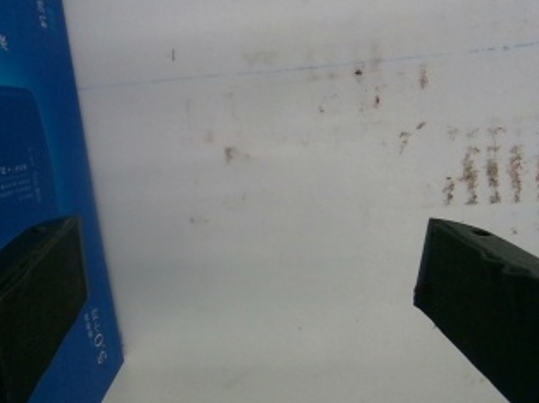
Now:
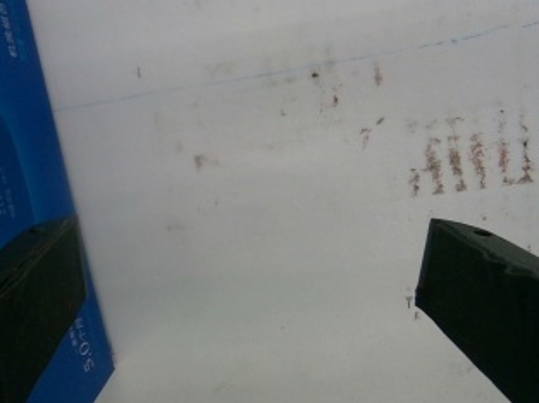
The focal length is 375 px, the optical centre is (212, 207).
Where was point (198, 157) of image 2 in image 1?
[229, 149]
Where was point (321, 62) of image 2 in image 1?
[366, 60]
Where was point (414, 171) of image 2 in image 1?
[449, 179]
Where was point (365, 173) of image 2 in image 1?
[400, 178]
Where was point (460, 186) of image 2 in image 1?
[494, 198]
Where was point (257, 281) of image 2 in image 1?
[278, 281]
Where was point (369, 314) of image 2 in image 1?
[388, 320]
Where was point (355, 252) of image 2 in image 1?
[381, 257]
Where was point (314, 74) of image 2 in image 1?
[357, 72]
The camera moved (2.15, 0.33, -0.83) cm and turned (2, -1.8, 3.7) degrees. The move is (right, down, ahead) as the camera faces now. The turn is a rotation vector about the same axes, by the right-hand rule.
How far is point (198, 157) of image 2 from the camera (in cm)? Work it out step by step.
Same point in image 1: (229, 149)
Lens distortion: small
With the camera's turn undone = (229, 149) rotated by (-2, 1.8, -3.7) degrees = (237, 161)
Disparity in x = 237 − 198 = 39 px
Pixels from centre = 237 − 212 = 25 px
Depth = (focal length × move right − pixels from centre × move ahead) / disparity = (375 × 2.15 − 25 × (-0.83)) / 39 = (806.25 − (-20.75)) / 39 = 827 / 39 = 21.2 cm
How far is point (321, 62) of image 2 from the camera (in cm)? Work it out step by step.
Same point in image 1: (366, 60)
Lens distortion: small
With the camera's turn undone = (366, 60) rotated by (-2, 1.8, -3.7) degrees = (368, 63)
Disparity in x = 368 − 321 = 47 px
Pixels from centre = 368 − 212 = 156 px
Depth = (focal length × move right − pixels from centre × move ahead) / disparity = (375 × 2.15 − 156 × (-0.83)) / 47 = (806.25 − (-129.48)) / 47 = 935.73 / 47 = 19.9 cm
